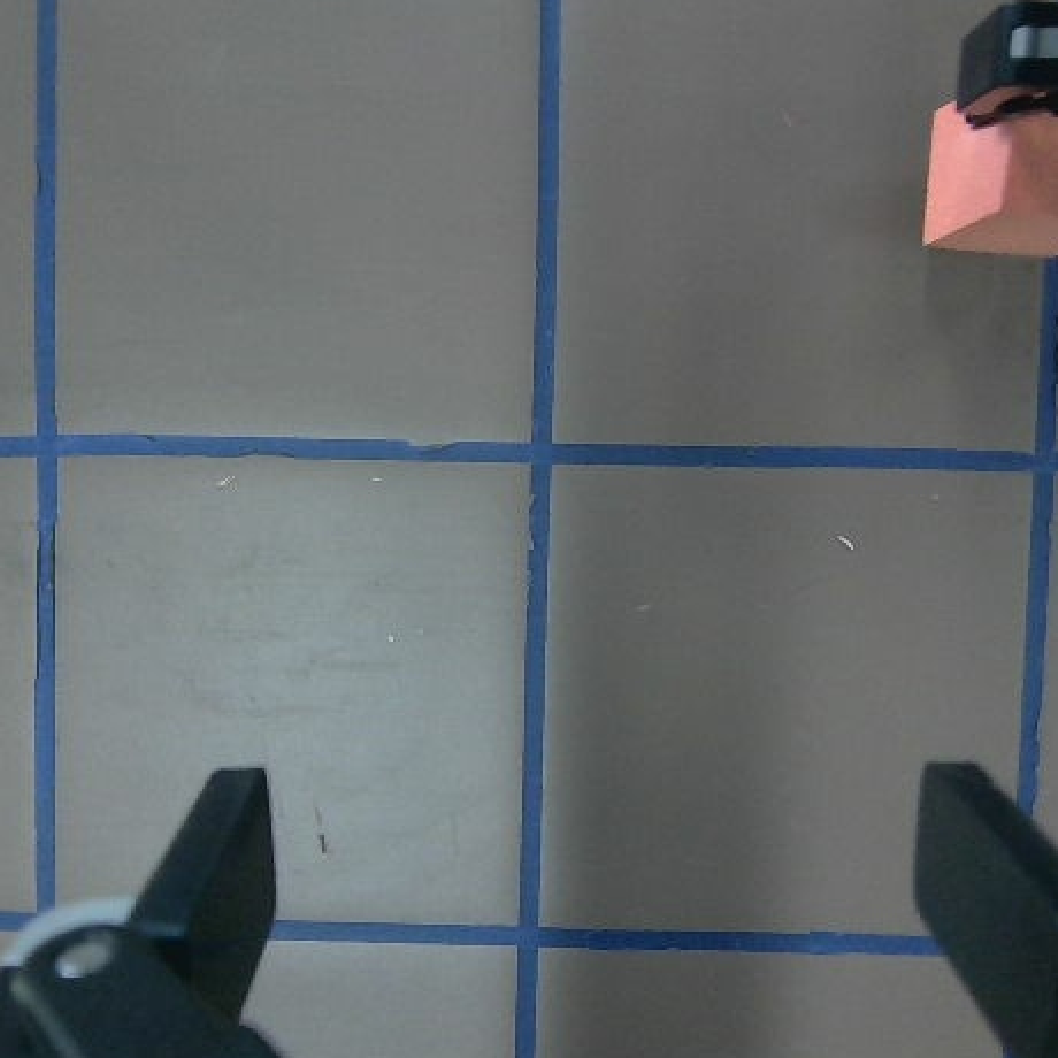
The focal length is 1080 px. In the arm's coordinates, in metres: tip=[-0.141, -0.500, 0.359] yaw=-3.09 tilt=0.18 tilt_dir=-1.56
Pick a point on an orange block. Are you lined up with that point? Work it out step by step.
Orange block: pixel (1036, 185)
Spot straight below the gripper: (554, 586)
Gap right in the picture ≈ 0.184 m
Gap up in the picture ≈ 0.158 m
Picture right, in the arm's axes = (cos(yaw), sin(yaw)) = (cos(-3.09), sin(-3.09)) = (-0.999, -0.052)
Picture up, in the arm's axes = (-sin(yaw), cos(yaw)) = (0.052, -0.999)
Move = gap right × picture right + gap up × picture up = 0.184 × (-0.999, -0.052) + 0.158 × (0.052, -0.999) = (-0.176, -0.167) m
New position = tip + move = (-0.141, -0.500) + (-0.176, -0.167) = (-0.317, -0.667) m
Length of the move = √((-0.176)² + (-0.167)²) = 0.243 m
Lined up (within 0.02 m)? 0.243 ≥ 0.02, so no
